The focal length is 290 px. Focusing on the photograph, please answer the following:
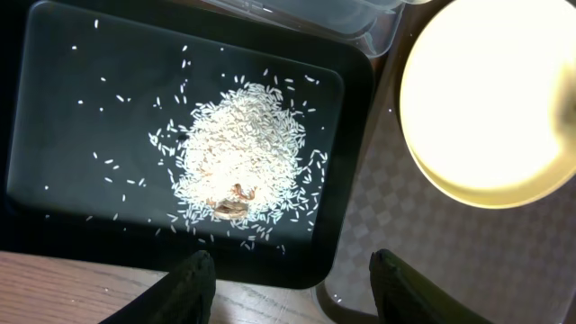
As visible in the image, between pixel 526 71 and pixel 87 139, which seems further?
pixel 526 71

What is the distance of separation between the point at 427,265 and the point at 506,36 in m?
0.220

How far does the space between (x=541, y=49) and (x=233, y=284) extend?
349mm

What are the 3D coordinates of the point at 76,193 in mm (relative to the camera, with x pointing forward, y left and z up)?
(230, 170, -25)

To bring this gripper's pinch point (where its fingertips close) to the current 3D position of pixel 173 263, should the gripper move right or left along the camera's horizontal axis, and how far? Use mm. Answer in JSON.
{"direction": "left", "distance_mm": 90}

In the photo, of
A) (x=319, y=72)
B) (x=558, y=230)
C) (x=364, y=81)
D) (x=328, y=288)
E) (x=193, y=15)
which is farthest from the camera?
(x=558, y=230)

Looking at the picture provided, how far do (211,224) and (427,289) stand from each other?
0.208 meters

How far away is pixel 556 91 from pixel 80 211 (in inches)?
16.92

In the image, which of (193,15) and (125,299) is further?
(125,299)

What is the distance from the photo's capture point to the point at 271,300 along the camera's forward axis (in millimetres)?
263

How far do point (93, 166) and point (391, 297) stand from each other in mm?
240

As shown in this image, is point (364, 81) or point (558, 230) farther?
point (558, 230)

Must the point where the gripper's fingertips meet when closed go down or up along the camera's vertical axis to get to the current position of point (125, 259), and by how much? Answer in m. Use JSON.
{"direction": "down", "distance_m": 0.037}

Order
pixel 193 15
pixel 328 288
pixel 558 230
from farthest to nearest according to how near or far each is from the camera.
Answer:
pixel 558 230, pixel 328 288, pixel 193 15

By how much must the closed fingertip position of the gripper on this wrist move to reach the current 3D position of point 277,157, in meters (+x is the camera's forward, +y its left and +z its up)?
(0.151, 0.010, 0.038)

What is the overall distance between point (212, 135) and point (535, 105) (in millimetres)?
293

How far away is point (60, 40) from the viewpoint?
0.215 metres

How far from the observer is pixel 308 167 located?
0.833 feet

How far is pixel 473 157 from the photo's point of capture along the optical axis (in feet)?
0.873

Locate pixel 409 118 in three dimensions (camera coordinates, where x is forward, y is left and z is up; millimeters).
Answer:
(255, -104, 39)

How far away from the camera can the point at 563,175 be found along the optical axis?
0.926 ft

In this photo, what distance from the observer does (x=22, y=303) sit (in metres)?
0.237

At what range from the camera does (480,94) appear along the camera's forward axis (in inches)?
10.27

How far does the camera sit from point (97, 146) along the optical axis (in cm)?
22.8

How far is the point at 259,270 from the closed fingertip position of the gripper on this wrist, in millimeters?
156

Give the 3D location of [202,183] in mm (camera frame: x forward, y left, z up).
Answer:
(240, 73, -17)

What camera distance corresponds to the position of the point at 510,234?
0.936 feet
